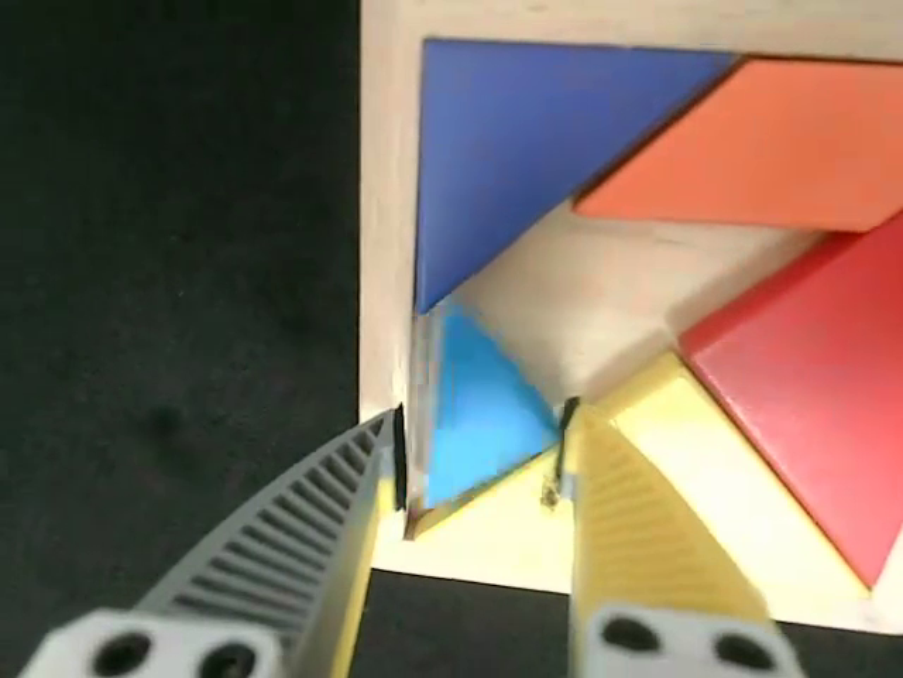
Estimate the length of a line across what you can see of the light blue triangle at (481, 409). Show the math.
True size ≈ 2.4 cm
Endpoints: (436, 405), (553, 417)
Apparent size = √((553 − 436)² + (417 − 405)²) = 118 px
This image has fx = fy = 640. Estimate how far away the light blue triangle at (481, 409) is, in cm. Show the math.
Depth = focal length × true size ÷ apparent size = 640 × 2.4 ÷ 118 = 13.0 cm
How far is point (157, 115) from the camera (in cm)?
11.4
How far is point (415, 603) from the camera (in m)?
0.16
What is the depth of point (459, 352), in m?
0.13
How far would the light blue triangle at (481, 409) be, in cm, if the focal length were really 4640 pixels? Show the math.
Depth = focal length × true size ÷ apparent size = 4640 × 2.4 ÷ 118 = 94.4 cm
